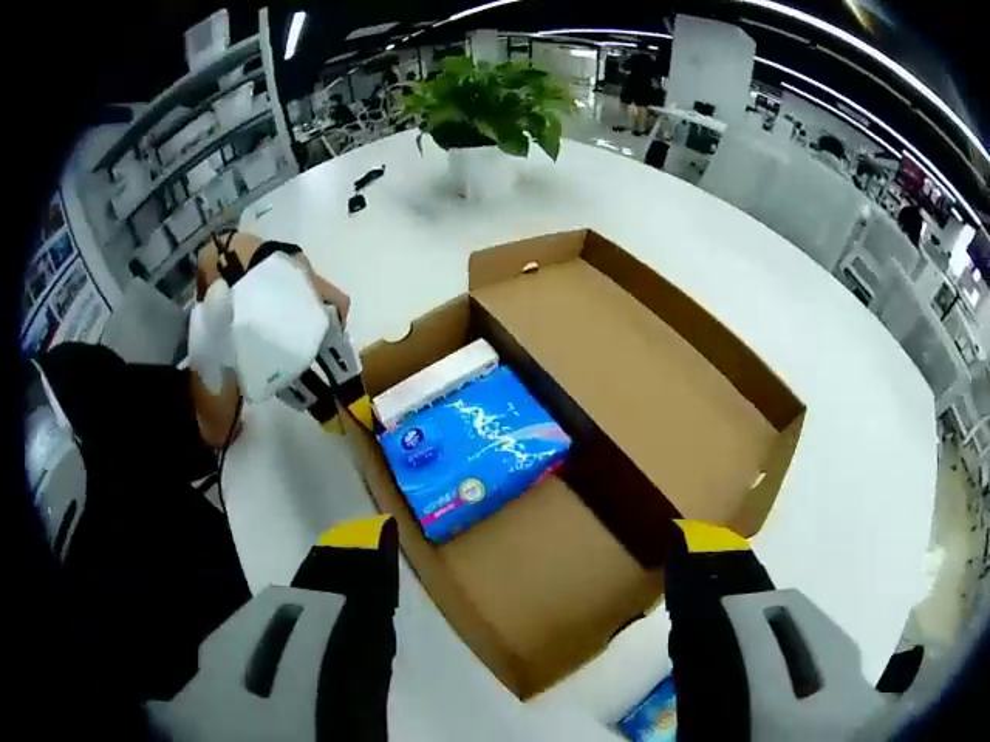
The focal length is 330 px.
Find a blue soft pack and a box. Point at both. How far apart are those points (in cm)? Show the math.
Blue soft pack: pixel (466, 455), depth: about 23.9 cm
Box: pixel (682, 425), depth: about 22.1 cm
Difference across the image: about 16.4 cm
Depth difference = 23.9 - 22.1 = 1.8 cm
Straight-line distance = sqrt(difference across the image^2 + depth difference^2) = sqrt(16.4^2 + 1.8^2) = 16.5 cm
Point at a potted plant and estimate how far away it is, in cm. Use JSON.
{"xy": [483, 108], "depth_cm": 42.9}
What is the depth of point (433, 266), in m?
0.478
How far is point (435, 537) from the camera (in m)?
0.213
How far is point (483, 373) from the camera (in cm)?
28.7
